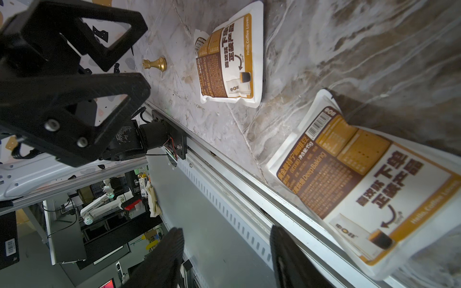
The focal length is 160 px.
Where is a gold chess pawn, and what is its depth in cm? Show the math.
Position in the image: (154, 64)
Opposite edges: (142, 64), (166, 64)
Size in pixels = 166 - 142 = 24 px
Physical size ~ 5.0 cm
Distance = focal length * physical size / size in pixels = 160 * 5.0 / 24 = 33.3 cm
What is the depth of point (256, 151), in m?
0.221
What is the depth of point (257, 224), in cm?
25.1
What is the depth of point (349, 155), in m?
0.115
